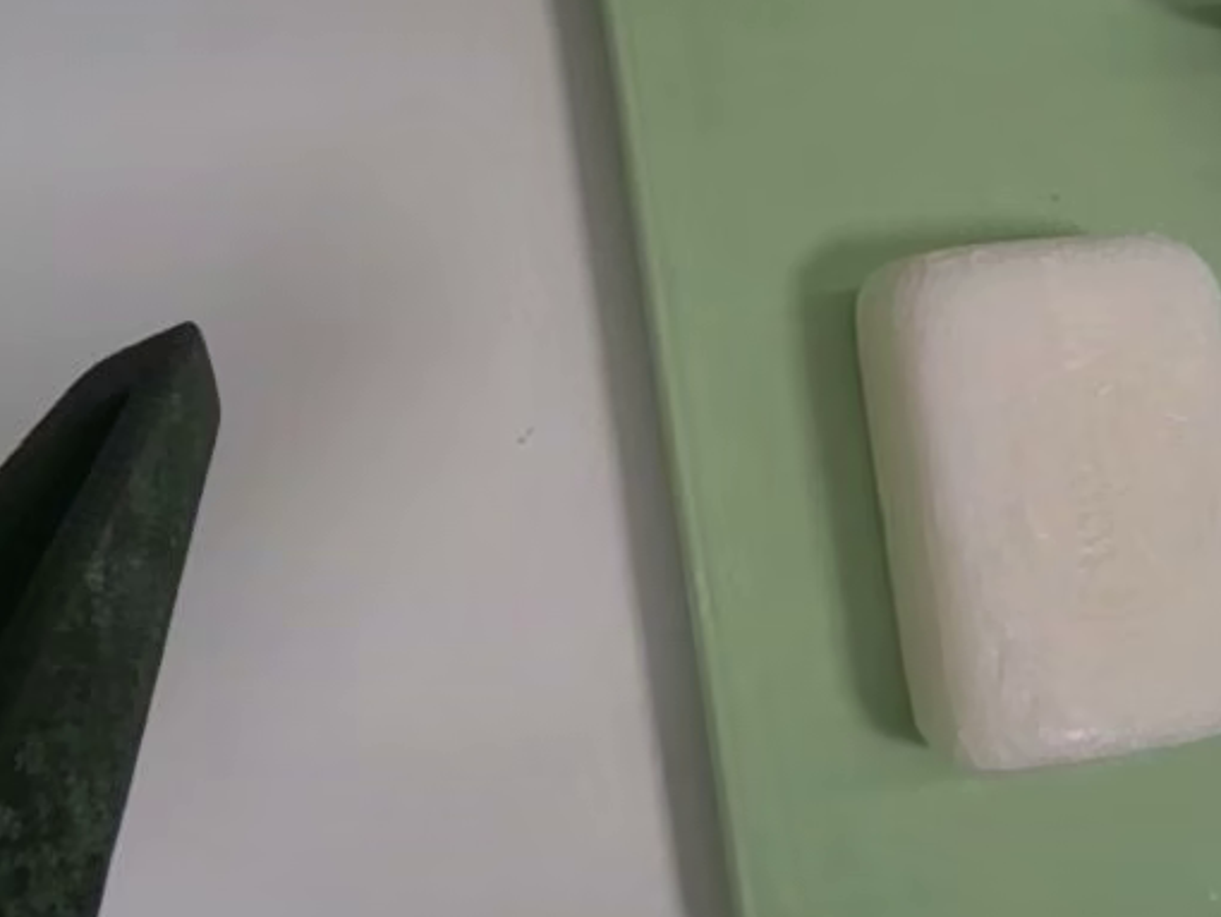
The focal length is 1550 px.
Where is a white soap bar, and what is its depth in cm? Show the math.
Pixel: (1042, 348)
Opposite edges: (1030, 242), (1109, 754)
Span in pixels = √((1109 − 1030)² + (754 − 242)²) = 518 px
Real span ≈ 8.4 cm
Depth = focal length × real span / span in pixels = 1550 × 8.4 / 518 = 25.1 cm
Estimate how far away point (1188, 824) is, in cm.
27.6
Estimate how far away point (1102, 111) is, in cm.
29.1
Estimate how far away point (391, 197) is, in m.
0.266
